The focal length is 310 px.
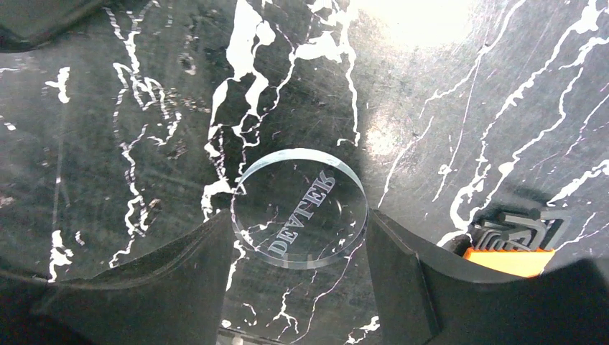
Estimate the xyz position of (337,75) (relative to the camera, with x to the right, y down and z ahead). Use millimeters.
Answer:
(14, -44, 135)

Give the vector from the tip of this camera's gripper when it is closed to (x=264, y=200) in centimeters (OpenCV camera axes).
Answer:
(-1.9, -0.6, 1.4)

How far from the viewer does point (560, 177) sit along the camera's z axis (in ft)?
0.532

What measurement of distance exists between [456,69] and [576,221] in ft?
0.400

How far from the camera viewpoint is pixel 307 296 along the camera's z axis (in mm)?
201

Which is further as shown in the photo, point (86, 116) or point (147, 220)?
point (147, 220)

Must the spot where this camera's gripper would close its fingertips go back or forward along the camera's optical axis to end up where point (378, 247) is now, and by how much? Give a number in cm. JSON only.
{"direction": "back", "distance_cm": 2.7}

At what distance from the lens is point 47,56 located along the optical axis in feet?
0.425

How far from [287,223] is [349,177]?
4.2cm

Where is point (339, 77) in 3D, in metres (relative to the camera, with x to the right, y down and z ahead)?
(0.015, -0.043, 0.136)

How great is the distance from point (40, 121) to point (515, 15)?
0.213 metres

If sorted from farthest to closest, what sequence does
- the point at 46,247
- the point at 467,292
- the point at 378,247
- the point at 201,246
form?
the point at 46,247 > the point at 378,247 > the point at 201,246 > the point at 467,292

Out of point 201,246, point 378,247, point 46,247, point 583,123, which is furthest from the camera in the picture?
point 46,247

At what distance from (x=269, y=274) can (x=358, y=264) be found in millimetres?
54

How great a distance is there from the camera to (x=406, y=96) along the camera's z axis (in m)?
0.140

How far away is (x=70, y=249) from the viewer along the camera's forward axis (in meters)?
0.180

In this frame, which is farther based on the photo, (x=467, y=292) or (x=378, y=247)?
(x=378, y=247)

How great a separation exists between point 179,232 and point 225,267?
61 millimetres

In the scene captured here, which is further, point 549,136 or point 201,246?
point 549,136

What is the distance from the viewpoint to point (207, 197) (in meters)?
0.164

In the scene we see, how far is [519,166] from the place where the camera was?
6.25 inches

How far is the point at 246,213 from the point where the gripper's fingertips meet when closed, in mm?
34

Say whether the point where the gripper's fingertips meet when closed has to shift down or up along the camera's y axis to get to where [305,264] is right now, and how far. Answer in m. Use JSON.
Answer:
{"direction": "down", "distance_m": 0.032}

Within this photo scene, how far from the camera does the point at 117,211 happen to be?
0.549ft

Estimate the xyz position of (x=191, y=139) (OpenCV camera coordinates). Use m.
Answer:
(-0.054, -0.017, 0.148)

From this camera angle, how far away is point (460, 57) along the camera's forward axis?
0.436 feet

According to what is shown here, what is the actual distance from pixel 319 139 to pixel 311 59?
0.120 feet
